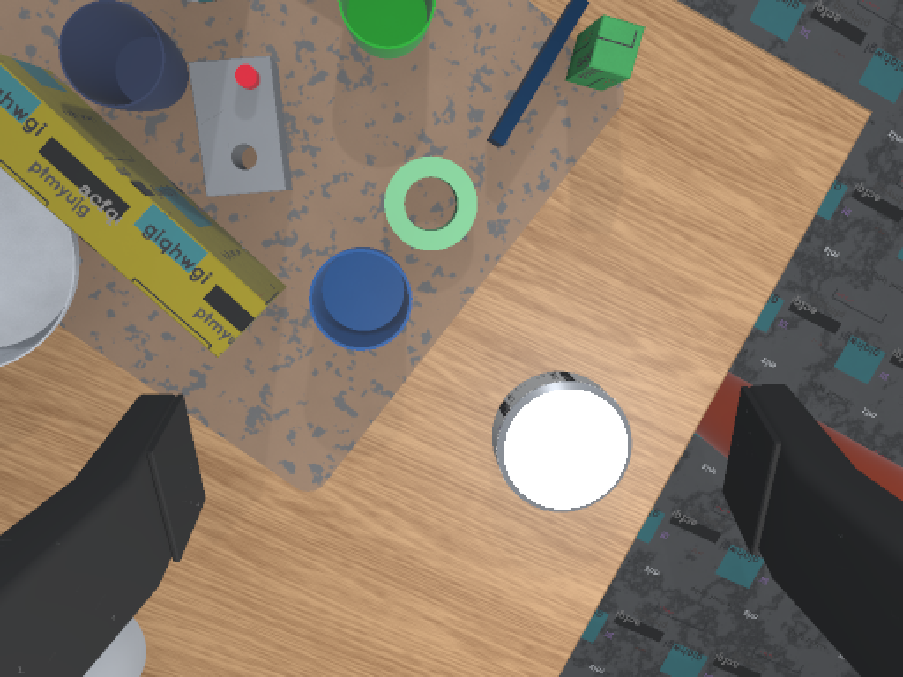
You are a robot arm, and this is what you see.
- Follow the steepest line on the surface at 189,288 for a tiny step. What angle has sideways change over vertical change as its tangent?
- Approximately 90°
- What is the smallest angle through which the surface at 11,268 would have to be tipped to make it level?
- Approximately 0°
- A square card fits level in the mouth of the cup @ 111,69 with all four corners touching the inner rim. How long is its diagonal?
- Approximately 49 mm
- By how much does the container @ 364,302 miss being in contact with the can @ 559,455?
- Approximately 85 mm
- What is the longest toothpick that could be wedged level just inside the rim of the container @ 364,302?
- Approximately 55 mm
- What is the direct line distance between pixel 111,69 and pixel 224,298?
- Approximately 159 mm
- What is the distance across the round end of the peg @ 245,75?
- Approximately 12 mm
